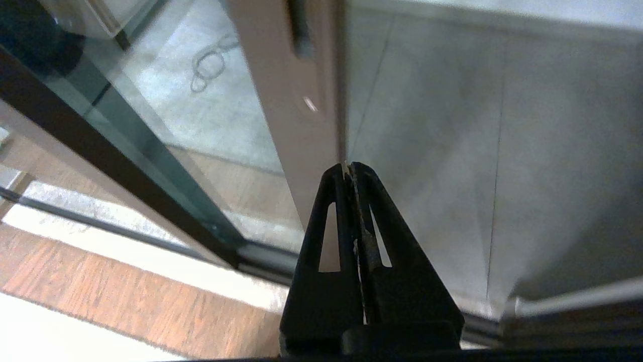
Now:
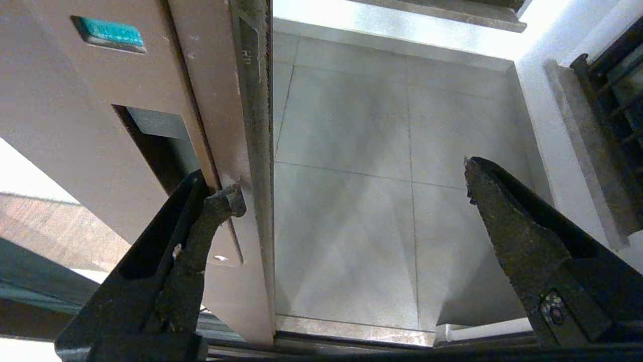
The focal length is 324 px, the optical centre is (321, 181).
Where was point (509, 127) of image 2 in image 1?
[626, 110]
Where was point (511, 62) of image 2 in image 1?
out of view
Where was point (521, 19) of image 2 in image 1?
out of view
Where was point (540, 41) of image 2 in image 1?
out of view
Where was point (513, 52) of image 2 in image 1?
out of view
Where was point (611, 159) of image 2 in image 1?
out of view
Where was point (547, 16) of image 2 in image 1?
out of view
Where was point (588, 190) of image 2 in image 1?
out of view
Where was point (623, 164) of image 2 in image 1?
out of view
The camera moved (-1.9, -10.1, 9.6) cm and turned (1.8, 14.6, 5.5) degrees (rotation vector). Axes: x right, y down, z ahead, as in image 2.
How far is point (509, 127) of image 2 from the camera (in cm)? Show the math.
Same point in image 1: (626, 110)
Lens distortion: too large to triangulate
Estimated depth ≈ 149.1 cm
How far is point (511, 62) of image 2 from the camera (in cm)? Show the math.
Same point in image 1: out of view, so can't triangulate
Estimated depth ≈ 167.8 cm
